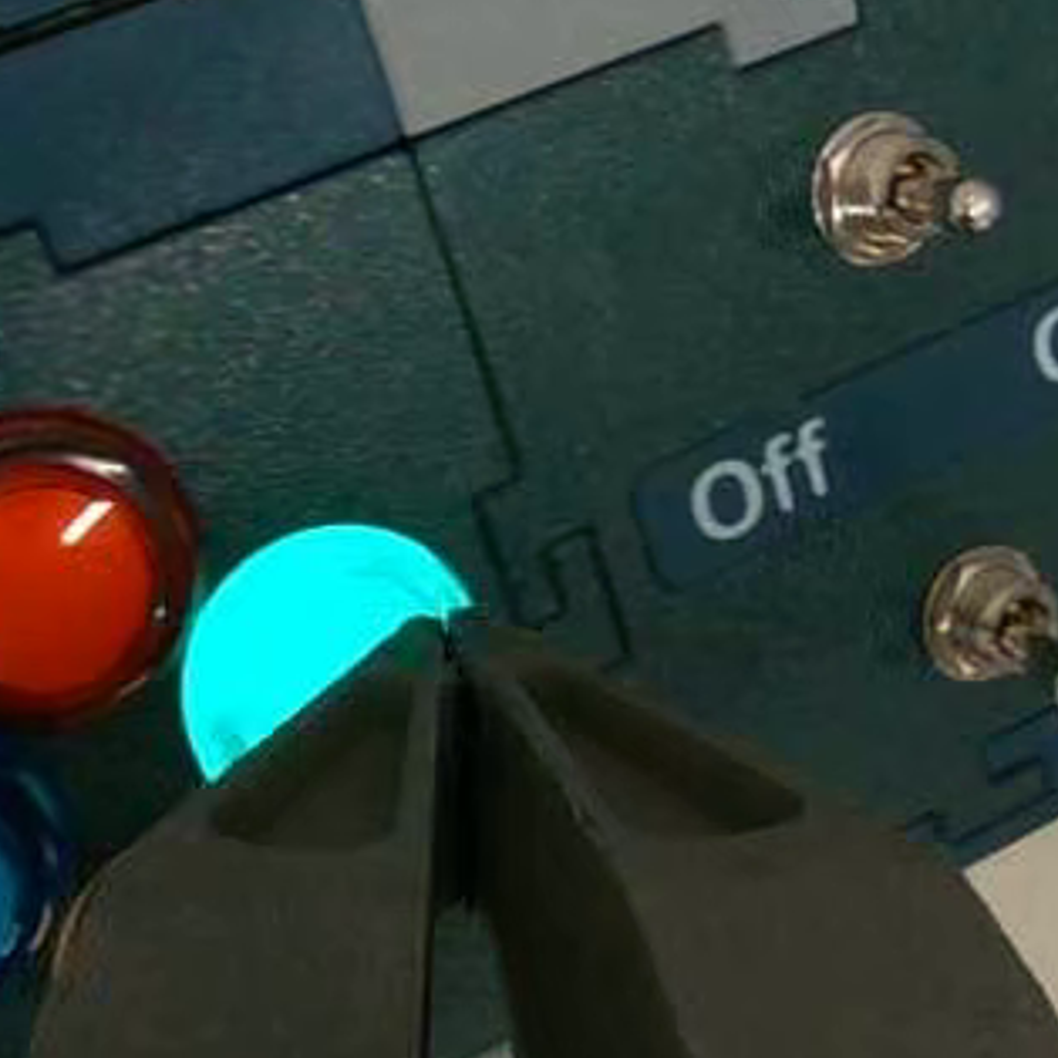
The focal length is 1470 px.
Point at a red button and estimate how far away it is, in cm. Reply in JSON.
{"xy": [32, 520], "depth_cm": 13.5}
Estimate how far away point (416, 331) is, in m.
0.150
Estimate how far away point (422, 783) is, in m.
0.098
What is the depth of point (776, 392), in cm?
16.3
